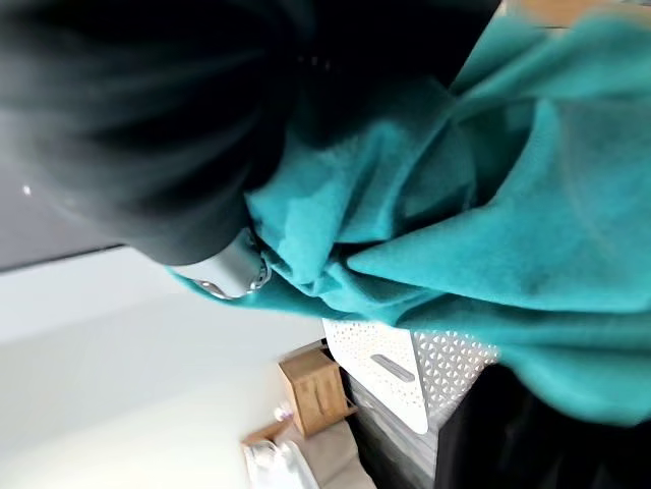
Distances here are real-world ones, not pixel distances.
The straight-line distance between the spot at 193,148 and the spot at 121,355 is 1720 mm.
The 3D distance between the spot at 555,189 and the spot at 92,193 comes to 116 mm.
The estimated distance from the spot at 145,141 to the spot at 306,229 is 44 mm.
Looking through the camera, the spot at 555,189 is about 85 mm away.
